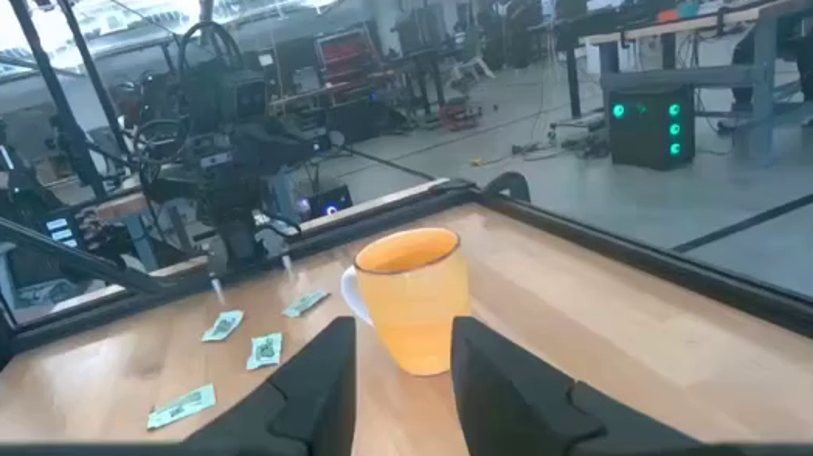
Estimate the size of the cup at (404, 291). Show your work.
Real size: about 11.8 cm
Edges: (401, 233), (410, 372)
Size in the image = sqrt((410 - 401)^2 + (372 - 233)^2) = 139 px
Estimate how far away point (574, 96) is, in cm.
443.6
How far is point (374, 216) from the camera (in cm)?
84.1
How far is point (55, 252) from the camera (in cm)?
69.5
